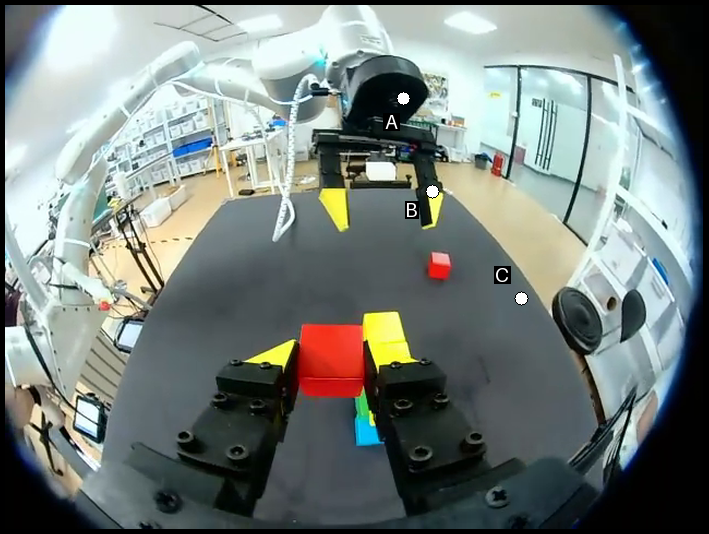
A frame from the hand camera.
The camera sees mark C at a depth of 293 mm.
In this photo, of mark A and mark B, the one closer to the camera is mark A.
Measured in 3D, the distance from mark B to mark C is 261 mm.
